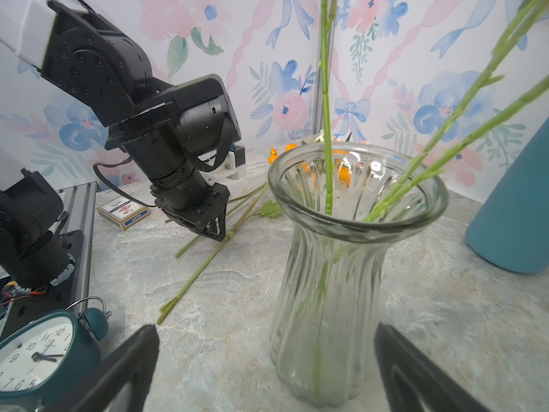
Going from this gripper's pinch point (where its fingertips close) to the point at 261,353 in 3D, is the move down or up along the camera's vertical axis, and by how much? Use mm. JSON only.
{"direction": "down", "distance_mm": 108}

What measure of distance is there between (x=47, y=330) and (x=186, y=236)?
211 millimetres

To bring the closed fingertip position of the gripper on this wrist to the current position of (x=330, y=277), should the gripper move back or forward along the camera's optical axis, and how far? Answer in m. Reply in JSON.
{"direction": "forward", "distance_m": 0.055}

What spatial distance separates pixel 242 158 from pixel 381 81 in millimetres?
496

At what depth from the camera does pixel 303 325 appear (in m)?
0.18

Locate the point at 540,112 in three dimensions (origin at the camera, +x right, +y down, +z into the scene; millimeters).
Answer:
(457, -151, 416)

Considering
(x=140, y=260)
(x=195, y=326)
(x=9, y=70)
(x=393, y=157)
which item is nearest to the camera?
(x=393, y=157)

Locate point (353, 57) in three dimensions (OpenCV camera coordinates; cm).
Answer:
(23.0, -40.9, 68.8)

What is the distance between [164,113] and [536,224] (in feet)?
1.54

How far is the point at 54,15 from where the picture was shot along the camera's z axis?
0.17 m

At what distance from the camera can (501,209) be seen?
33.9 centimetres

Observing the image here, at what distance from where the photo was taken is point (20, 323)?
282 millimetres

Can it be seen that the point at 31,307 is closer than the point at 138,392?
No

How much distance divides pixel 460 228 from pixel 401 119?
1.031 feet

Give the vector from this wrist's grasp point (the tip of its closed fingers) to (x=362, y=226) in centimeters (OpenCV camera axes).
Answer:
(4.3, -4.2, 1.0)

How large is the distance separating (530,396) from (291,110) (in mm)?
768

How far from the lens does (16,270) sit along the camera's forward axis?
0.952ft

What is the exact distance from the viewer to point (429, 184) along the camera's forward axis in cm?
13.1

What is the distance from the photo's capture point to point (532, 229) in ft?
1.04

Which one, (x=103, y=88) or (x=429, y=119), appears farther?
(x=429, y=119)

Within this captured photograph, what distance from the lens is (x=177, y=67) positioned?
1.845 feet

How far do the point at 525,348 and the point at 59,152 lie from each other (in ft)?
2.85

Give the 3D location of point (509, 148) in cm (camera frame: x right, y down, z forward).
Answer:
(45.0, -10.4, 46.0)

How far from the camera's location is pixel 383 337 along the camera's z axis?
0.270 feet

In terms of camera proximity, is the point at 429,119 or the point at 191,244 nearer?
the point at 191,244

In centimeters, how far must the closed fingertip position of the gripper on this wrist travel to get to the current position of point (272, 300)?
23.3

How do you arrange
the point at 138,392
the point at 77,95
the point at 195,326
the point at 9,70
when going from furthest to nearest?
the point at 9,70
the point at 195,326
the point at 77,95
the point at 138,392
